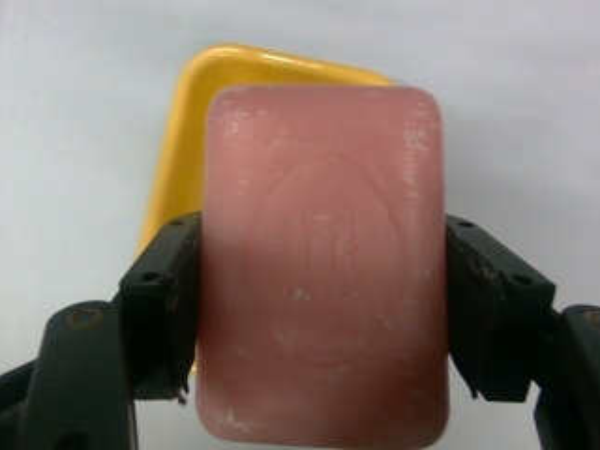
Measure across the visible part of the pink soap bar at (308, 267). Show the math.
Real size ≈ 4.6 cm
Edges: (201, 267), (445, 267)
Size in the image = 445 − 201 = 244 px
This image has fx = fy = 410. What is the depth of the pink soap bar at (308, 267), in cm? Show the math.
Depth = focal length × real size / size in the image = 410 × 4.6 / 244 = 7.7 cm
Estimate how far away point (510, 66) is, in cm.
18.7
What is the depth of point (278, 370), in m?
0.071
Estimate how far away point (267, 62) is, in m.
0.157
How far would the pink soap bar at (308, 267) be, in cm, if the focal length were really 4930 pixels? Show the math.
Depth = focal length × real size / size in the image = 4930 × 4.6 / 244 = 92.9 cm
